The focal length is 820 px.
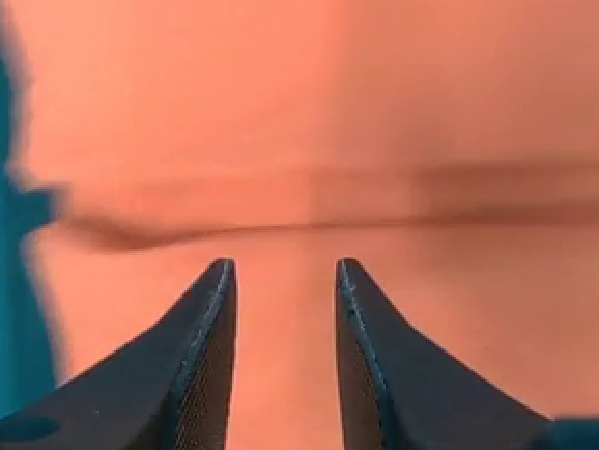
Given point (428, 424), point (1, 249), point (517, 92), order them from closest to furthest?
point (428, 424)
point (517, 92)
point (1, 249)

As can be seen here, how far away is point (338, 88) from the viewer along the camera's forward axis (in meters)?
0.20

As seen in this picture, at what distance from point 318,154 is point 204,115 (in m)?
0.04

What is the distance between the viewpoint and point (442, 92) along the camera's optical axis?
0.632 feet

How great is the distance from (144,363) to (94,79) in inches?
6.44

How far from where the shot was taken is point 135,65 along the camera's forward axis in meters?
0.23

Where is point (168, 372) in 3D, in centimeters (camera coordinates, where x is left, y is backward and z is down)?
(1.5, -9.3, 1.7)

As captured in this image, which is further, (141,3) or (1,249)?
(1,249)

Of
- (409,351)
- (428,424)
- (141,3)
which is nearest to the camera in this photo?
(428,424)

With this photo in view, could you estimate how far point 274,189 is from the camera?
0.22 meters

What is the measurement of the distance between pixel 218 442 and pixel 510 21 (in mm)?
115

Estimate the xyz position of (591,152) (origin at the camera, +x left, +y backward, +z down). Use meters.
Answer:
(-0.065, -0.180, -0.016)

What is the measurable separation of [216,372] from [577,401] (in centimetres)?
11.4

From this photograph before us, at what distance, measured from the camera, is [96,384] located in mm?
90

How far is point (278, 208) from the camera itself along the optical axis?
22.2cm

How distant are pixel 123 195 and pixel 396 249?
0.290 ft

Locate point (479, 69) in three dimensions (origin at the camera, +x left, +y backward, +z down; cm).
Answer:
(-4.2, -18.7, -3.6)

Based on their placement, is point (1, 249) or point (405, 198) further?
point (1, 249)

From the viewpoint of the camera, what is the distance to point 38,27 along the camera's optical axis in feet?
0.81

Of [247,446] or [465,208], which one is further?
[247,446]

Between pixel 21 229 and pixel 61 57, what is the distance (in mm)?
62

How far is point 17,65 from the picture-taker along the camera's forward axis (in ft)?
0.84

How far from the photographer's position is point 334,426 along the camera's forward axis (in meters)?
0.23
